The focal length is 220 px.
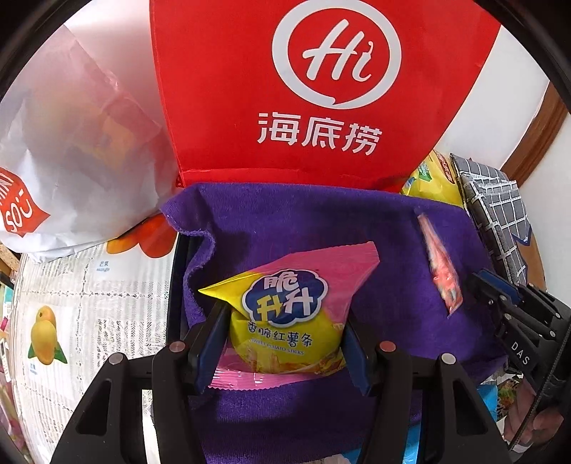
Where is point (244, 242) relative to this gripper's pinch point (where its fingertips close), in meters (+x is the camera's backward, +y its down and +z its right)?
(-0.057, -0.039, -0.031)

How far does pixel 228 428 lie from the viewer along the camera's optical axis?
0.111 metres

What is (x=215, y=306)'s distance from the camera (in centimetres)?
9.5

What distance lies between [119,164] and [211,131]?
7.8cm

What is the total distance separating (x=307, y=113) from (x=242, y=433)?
0.744 feet

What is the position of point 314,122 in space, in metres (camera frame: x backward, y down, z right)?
(-0.137, -0.089, 0.024)

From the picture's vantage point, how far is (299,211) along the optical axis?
0.642 ft

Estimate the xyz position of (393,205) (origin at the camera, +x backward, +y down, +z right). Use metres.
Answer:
(-0.201, -0.043, 0.114)

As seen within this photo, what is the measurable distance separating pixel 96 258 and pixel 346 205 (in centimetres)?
25.3

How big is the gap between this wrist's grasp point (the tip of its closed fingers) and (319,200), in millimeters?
104

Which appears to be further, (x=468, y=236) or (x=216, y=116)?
(x=468, y=236)

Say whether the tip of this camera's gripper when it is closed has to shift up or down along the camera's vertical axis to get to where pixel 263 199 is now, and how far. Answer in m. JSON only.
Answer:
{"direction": "up", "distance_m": 0.076}

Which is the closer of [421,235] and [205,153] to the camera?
[205,153]

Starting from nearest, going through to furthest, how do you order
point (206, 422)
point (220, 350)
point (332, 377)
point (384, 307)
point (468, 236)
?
point (220, 350) < point (206, 422) < point (332, 377) < point (384, 307) < point (468, 236)

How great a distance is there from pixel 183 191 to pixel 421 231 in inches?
9.52

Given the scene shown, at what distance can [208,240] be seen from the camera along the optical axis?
140 millimetres

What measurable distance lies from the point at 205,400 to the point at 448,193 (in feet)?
1.132

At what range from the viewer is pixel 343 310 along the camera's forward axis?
8.9 centimetres

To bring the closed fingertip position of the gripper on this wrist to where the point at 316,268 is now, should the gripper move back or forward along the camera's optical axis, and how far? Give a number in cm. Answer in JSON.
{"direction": "back", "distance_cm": 2.4}

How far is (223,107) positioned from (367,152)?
117 mm

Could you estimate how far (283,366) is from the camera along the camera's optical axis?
86 millimetres

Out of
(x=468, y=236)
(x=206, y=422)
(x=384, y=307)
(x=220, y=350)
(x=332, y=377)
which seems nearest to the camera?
(x=220, y=350)

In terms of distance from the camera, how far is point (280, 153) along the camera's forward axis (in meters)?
0.160

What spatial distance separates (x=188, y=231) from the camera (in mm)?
143

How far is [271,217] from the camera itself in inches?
7.64

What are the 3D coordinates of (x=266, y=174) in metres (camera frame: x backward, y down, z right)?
(-0.177, -0.062, -0.012)

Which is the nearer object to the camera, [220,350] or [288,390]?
[220,350]
